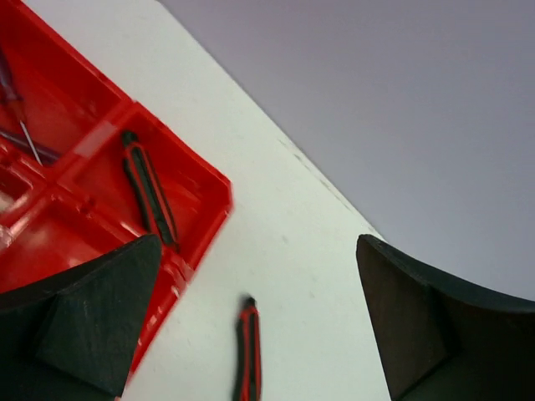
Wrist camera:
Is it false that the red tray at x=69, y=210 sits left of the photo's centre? no
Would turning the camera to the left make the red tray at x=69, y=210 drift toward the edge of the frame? no
